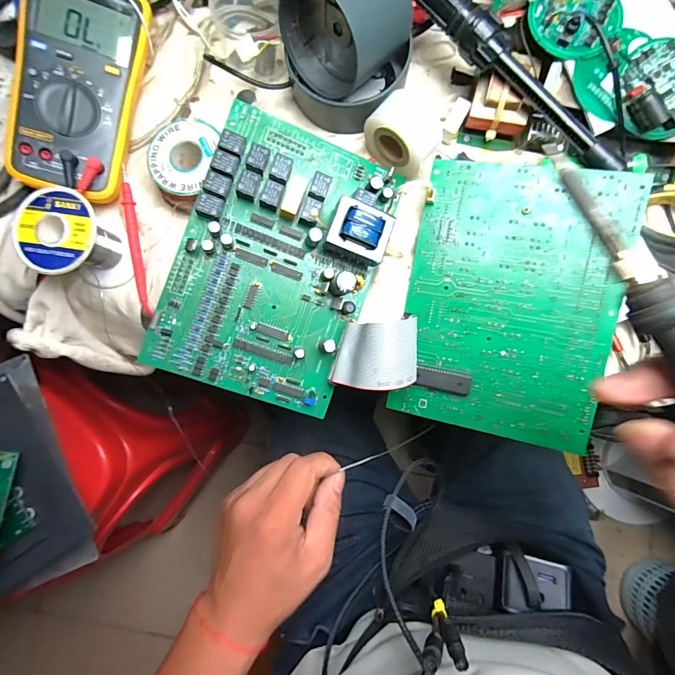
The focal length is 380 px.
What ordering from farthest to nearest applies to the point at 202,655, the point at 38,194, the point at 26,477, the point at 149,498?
the point at 149,498 > the point at 26,477 > the point at 38,194 > the point at 202,655

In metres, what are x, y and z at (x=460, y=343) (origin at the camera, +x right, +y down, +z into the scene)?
(0.105, 0.005, 0.323)

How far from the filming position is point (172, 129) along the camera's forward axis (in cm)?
32.2

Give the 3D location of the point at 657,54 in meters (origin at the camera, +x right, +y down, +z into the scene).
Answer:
(0.248, -0.219, 0.293)

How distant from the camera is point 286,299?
1.065 feet

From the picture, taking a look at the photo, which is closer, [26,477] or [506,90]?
[506,90]

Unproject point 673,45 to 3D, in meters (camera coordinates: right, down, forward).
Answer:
(0.260, -0.227, 0.293)

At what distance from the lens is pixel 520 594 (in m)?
0.31

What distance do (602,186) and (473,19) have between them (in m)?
0.16

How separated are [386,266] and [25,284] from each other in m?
0.33

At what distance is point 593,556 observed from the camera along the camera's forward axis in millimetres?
437

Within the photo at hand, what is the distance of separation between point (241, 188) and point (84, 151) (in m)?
0.14

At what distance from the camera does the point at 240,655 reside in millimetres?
255

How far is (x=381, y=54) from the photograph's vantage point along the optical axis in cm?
30.0

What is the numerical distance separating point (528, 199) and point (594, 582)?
1.403 ft

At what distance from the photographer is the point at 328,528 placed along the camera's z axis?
0.28m

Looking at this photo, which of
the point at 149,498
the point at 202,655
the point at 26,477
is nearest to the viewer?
the point at 202,655

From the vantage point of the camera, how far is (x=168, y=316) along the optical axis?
30.5 centimetres

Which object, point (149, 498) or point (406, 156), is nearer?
point (406, 156)

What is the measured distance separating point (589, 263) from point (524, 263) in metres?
0.04

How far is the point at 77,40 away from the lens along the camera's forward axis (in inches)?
12.22

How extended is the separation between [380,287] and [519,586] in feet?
0.90

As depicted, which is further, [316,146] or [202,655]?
[316,146]
